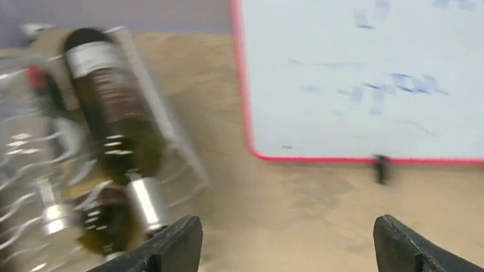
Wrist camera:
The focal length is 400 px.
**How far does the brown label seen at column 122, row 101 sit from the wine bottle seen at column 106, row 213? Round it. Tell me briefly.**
Around 6 inches.

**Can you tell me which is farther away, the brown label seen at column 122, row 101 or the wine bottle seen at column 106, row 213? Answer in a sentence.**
The wine bottle is deeper.

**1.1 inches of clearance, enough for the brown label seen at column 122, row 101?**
no

